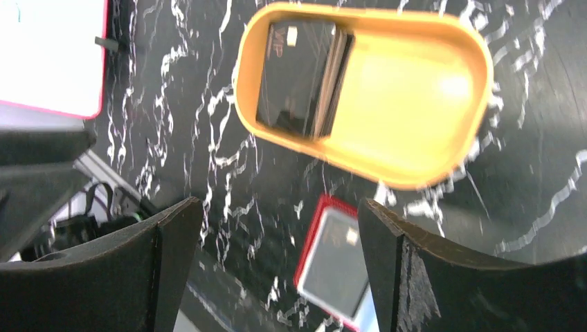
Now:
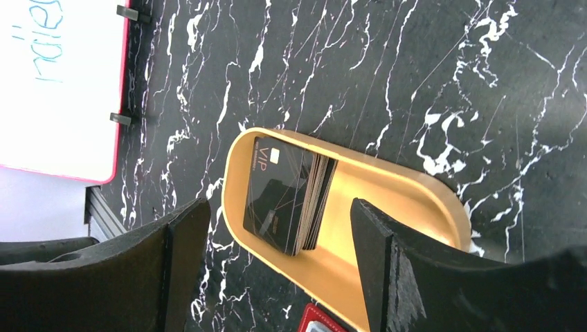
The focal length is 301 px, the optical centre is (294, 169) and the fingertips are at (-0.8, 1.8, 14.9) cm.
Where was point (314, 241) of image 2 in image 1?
[331, 124]
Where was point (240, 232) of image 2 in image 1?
[254, 124]
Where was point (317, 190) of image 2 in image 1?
[336, 69]
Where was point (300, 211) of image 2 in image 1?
[319, 93]
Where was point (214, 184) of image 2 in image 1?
[216, 96]
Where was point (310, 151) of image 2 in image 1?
[332, 20]
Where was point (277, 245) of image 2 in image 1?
[294, 129]
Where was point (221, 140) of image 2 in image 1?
[224, 49]
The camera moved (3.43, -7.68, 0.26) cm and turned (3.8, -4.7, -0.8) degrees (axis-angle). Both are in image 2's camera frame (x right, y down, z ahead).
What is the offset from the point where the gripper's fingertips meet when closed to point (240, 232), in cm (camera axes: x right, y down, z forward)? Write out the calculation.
Match in image 1: (254, 124)
Lens distortion: small
With the camera's turn undone = (254, 124) rotated by (-3.8, 4.7, 0.8) degrees = (280, 144)
Shift in y = 144 − 232 = -88 px
Pixels from centre = 144 − 169 = -25 px
Depth = (focal length × move down − pixels from centre × move ahead) / shift = (301 × (-7.68) − (-25) × 0.26) / (-88) = (-2311.68 − (-6.5)) / (-88) = -2305.18 / (-88) = 26.2 cm
Right of the camera = (x − centre x) × depth / focal length = (240 − 294) × 26.2 / 301 = -4.7 cm
Down from the camera = (y − centre y) × depth / focal length = (232 − 169) × 26.2 / 301 = 5.5 cm
Offset = (right, down, depth) − fingertips = (-4.7, 5.5, 26.2) − (-0.8, 1.8, 14.9) = (-3.9, 3.7, 11.3) cm
If I closed now, would that point be between the fingertips? no
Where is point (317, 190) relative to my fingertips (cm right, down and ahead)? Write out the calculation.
Match in image 1: (336, 69)
Lens distortion: small
With the camera's turn undone = (336, 69) rotated by (-3.8, 4.7, 0.8) degrees = (362, 90)
Shift in y = 90 − 190 = -100 px
Pixels from centre = 90 − 169 = -79 px
Depth = (focal length × move down − pixels from centre × move ahead) / shift = (301 × (-7.68) − (-79) × 0.26) / (-100) = (-2311.68 − (-20.54)) / (-100) = -2291.14 / (-100) = 22.9 cm
Right of the camera = (x − centre x) × depth / focal length = (317 − 294) × 22.9 / 301 = 1.7 cm
Down from the camera = (y − centre y) × depth / focal length = (190 − 169) × 22.9 / 301 = 1.6 cm
Offset = (right, down, depth) − fingertips = (1.7, 1.6, 22.9) − (-0.8, 1.8, 14.9) = (2.5, -0.2, 8.0) cm
If I closed now, would that point be between the fingertips? no
